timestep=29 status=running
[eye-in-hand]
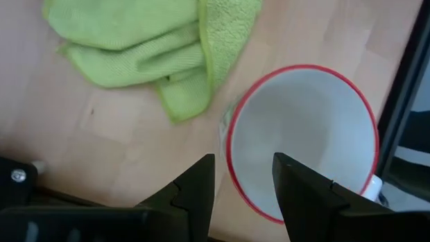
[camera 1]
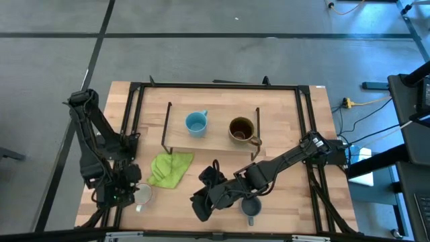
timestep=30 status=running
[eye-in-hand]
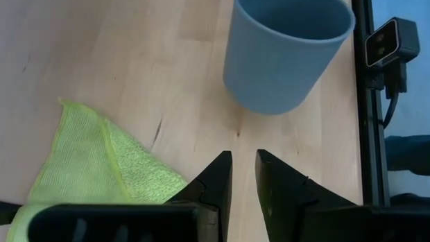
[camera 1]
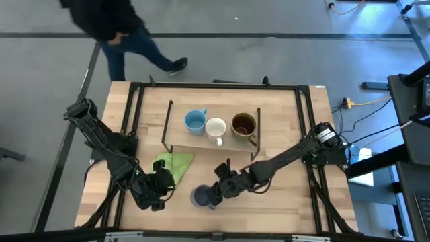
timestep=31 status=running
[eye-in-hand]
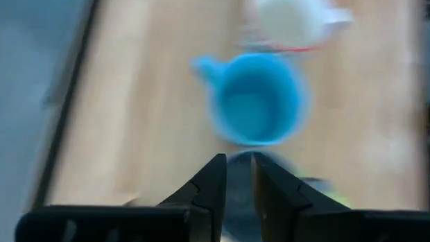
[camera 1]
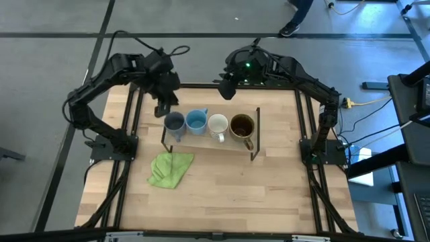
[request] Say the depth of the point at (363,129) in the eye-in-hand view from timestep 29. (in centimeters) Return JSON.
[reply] {"answer_cm": 12.1}
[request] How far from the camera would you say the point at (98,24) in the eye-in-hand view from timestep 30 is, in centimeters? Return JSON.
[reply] {"answer_cm": 28.1}
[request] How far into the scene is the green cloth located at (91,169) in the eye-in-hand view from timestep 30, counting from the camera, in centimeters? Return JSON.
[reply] {"answer_cm": 22.3}
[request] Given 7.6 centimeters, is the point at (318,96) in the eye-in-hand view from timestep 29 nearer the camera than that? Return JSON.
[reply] {"answer": false}
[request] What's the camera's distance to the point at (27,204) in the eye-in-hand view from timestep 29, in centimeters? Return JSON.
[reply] {"answer_cm": 17.5}
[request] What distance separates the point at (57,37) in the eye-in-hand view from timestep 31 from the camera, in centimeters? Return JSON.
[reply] {"answer_cm": 137.1}
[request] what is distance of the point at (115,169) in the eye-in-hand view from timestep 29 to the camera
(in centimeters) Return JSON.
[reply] {"answer_cm": 20.4}
